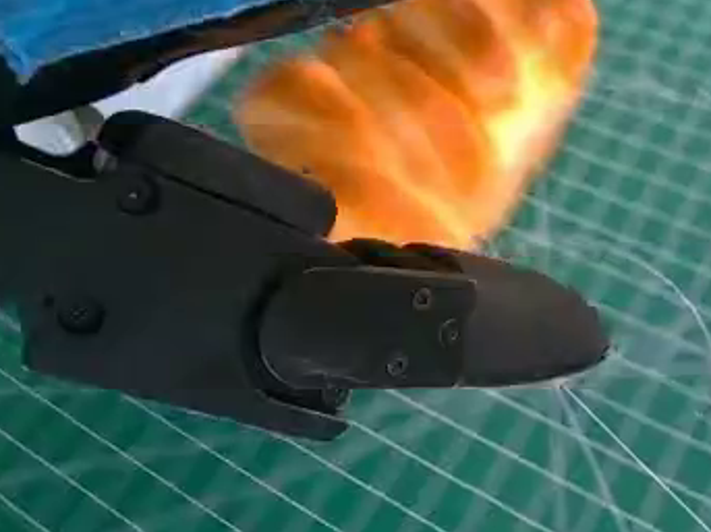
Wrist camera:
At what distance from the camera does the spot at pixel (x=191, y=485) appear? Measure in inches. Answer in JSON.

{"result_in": 6.9}

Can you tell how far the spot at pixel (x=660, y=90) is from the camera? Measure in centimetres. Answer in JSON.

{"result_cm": 21.3}

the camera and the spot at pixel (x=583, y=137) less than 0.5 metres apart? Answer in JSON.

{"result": true}

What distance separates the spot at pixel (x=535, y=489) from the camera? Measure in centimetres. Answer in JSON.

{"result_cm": 16.2}

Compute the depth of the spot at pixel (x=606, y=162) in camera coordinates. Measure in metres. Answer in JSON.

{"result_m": 0.202}

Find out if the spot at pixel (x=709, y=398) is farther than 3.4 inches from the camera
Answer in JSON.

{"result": true}

